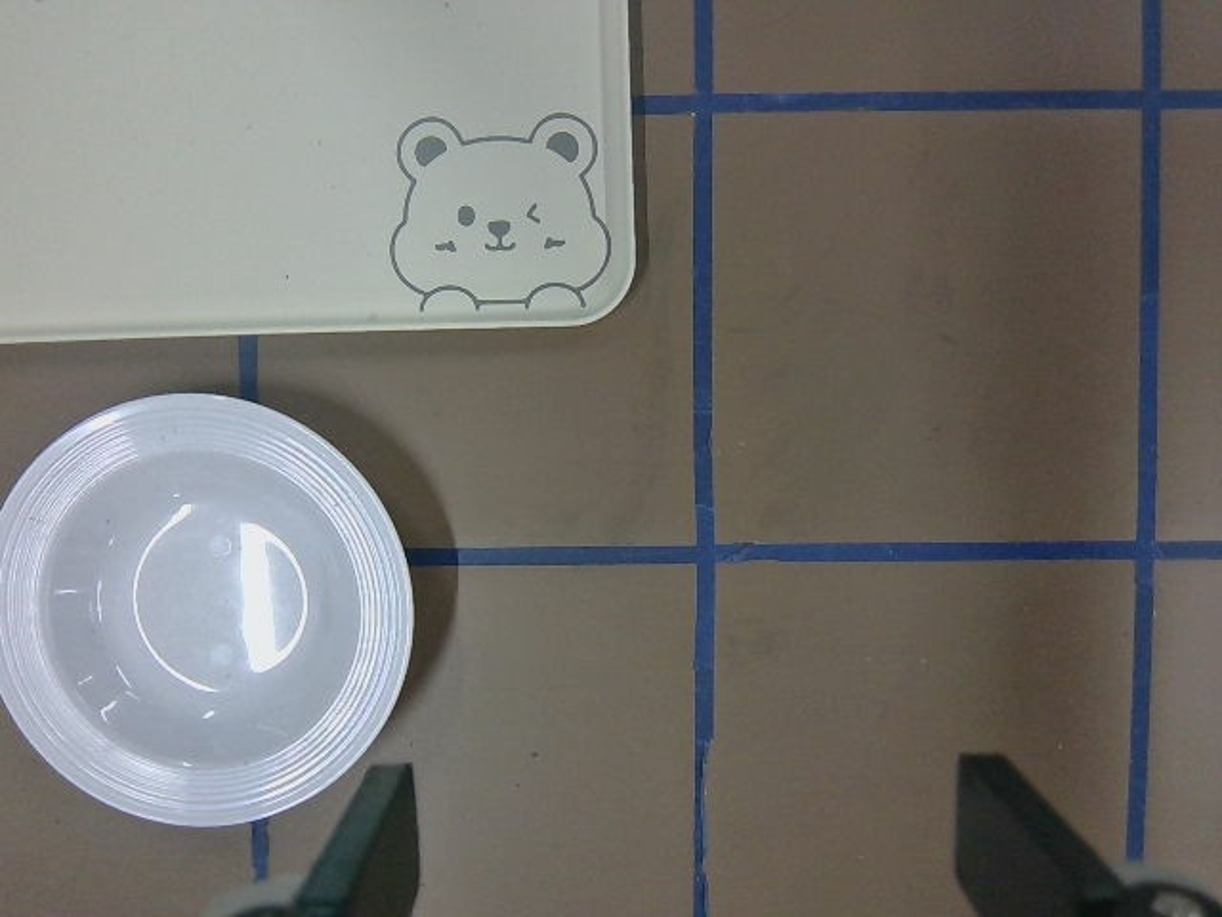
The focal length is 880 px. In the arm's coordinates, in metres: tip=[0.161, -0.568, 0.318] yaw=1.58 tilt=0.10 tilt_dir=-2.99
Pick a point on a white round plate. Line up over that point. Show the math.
White round plate: at (205, 587)
Where the gripper would land: (649, 570)
Gap right in the picture ≈ -0.240 m
Gap up in the picture ≈ -0.005 m
Picture right, in the arm's axes = (cos(yaw), sin(yaw)) = (cos(1.58), sin(1.58)) = (-0.009, 1.000)
Picture up, in the arm's axes = (-sin(yaw), cos(yaw)) = (-1.000, -0.009)
Move = gap right × picture right + gap up × picture up = -0.240 × (-0.009, 1.000) + (-0.005) × (-1.000, -0.009) = (0.007, -0.240) m
Goal = tip + move = (0.161, -0.568) + (0.007, -0.240) = (0.168, -0.808) m
Distance to move = √(0.007² + (-0.240)²) = 0.240 m
Lined up to begin with (within 0.02 m)? 0.240 ≥ 0.02, so no
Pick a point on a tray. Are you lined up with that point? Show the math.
Tray: at (231, 167)
Where the gripper would land: (649, 570)
Gap right in the picture ≈ -0.217 m
Gap up in the picture ≈ 0.219 m
Picture right, in the arm's axes = (cos(yaw), sin(yaw)) = (cos(1.58), sin(1.58)) = (-0.009, 1.000)
Picture up, in the arm's axes = (-sin(yaw), cos(yaw)) = (-1.000, -0.009)
Move = gap right × picture right + gap up × picture up = -0.217 × (-0.009, 1.000) + 0.219 × (-1.000, -0.009) = (-0.217, -0.219) m
Goal = tip + move = (0.161, -0.568) + (-0.217, -0.219) = (-0.056, -0.787) m
Distance to move = √((-0.217)² + (-0.219)²) = 0.308 m
Lined up (within 0.02 m)? 0.308 ≥ 0.02, so no
